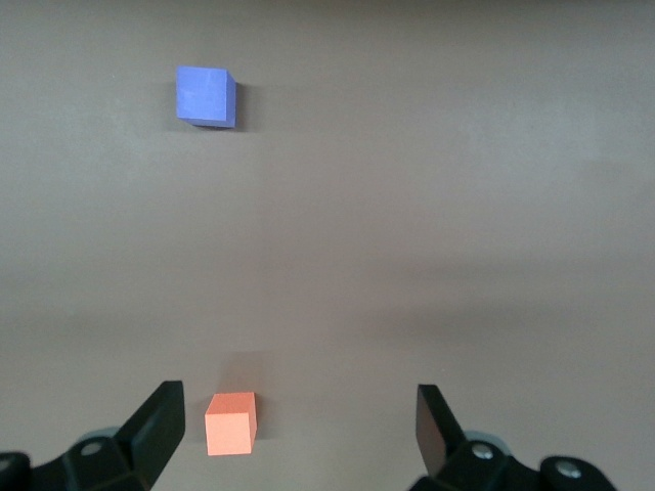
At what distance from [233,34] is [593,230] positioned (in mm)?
588

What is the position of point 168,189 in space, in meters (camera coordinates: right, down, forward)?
(-0.224, -0.079, 0.546)

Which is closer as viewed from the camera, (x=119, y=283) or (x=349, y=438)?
(x=119, y=283)

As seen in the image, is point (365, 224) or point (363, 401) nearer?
point (365, 224)

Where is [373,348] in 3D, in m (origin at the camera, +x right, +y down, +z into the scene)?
(0.065, 0.154, 0.602)

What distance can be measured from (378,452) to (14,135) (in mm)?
698

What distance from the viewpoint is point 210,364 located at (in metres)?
0.591

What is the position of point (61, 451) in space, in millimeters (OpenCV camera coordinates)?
(-408, 312, 598)

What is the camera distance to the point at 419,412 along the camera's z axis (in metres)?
0.141

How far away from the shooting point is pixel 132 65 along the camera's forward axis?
0.518 meters

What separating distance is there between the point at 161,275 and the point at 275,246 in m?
0.169

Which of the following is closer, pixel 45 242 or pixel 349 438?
pixel 45 242

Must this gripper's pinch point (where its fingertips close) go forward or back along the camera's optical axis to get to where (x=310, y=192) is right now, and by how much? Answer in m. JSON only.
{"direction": "forward", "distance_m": 0.395}

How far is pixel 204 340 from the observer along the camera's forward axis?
584mm

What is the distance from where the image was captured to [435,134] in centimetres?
55.6

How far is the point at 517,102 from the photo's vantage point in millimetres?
556

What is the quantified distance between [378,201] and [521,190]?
0.212 metres

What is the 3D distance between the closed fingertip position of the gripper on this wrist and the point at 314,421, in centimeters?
50.0

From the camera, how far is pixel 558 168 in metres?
0.574

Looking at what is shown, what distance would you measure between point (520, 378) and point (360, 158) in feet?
1.407

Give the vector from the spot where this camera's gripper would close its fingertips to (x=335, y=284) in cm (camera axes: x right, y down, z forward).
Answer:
(1.8, -0.4, 41.8)

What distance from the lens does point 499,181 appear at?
0.572 metres

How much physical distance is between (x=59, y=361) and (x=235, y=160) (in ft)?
1.293

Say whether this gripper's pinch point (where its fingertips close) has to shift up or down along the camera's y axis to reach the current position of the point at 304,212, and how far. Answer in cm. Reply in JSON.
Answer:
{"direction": "up", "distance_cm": 10.9}

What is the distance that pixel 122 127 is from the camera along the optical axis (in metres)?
0.529
